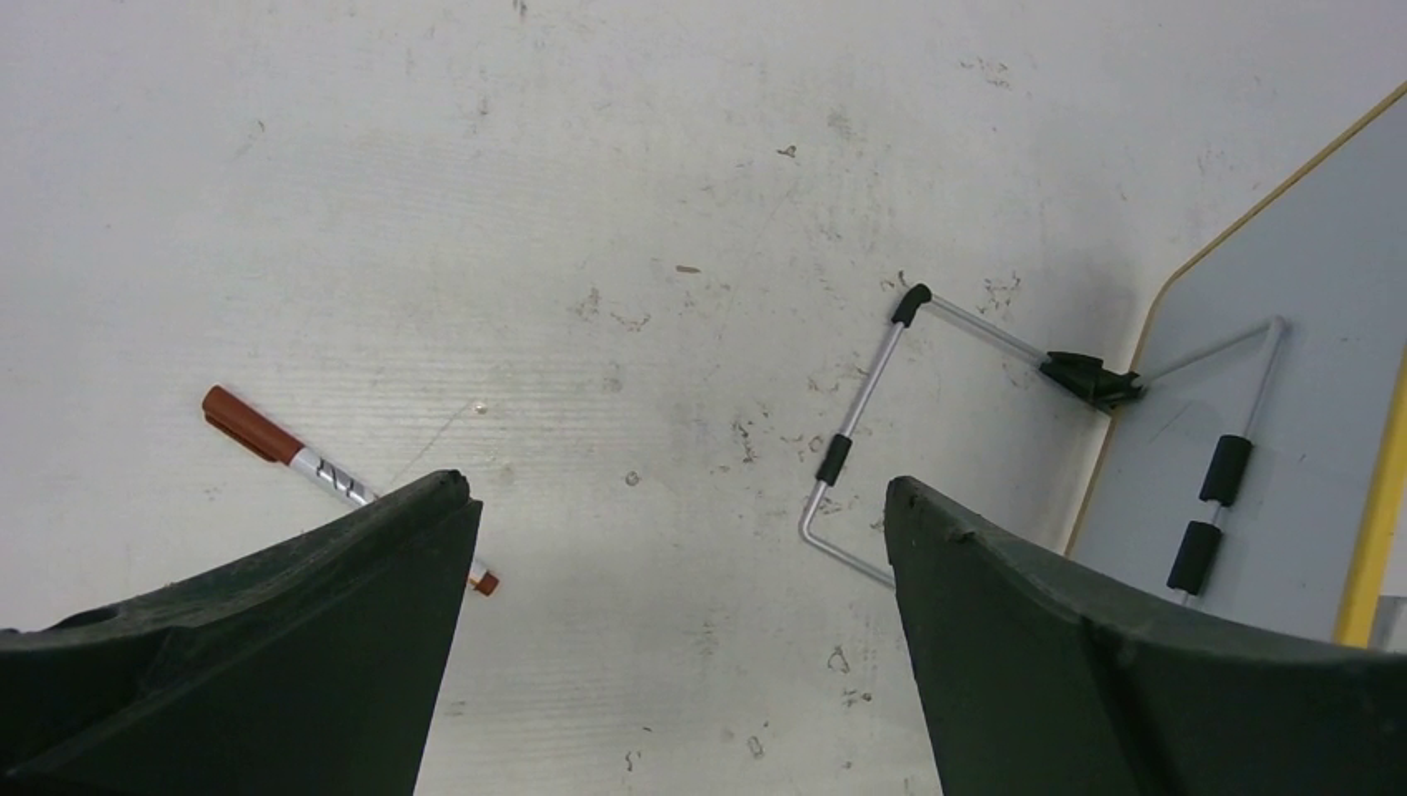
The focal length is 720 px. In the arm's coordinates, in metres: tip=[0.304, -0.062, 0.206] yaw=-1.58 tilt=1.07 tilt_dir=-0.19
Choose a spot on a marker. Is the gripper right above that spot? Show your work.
Marker: pixel (231, 415)
Spot straight below the gripper: (557, 504)
Error right in the image ~ -0.135 m
Error up in the image ~ 0.033 m
Image right, in the arm's axes = (cos(yaw), sin(yaw)) = (cos(-1.58), sin(-1.58)) = (-0.009, -1.000)
Image up, in the arm's axes = (-sin(yaw), cos(yaw)) = (1.000, -0.009)
Move = error right * image right + error up * image up = -0.135 * (-0.009, -1.000) + 0.033 * (1.000, -0.009) = (0.034, 0.135) m
Goal = tip + move = (0.304, -0.062) + (0.034, 0.135) = (0.338, 0.073) m
Length of the move = sqrt(0.034**2 + 0.135**2) = 0.139 m
Lined up (within 0.02 m)? 0.139 >= 0.02, so no
